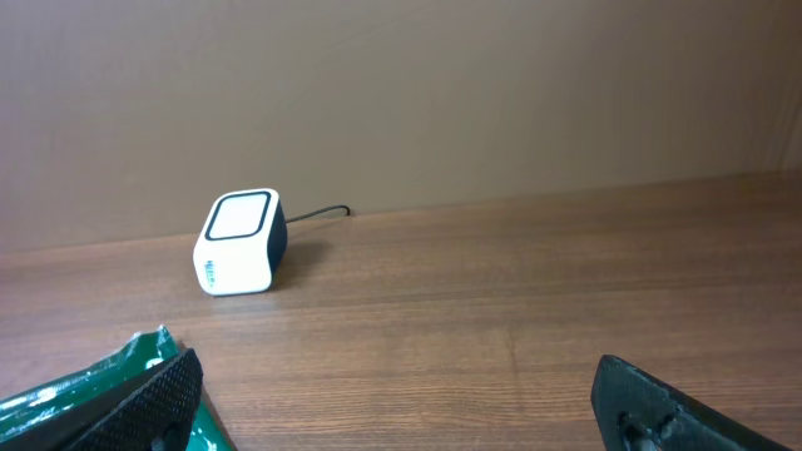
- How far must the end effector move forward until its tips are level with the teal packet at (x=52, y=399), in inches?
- 6.7 in
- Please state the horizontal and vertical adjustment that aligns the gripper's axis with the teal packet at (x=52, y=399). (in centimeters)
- 28.9 cm left and 20.1 cm down
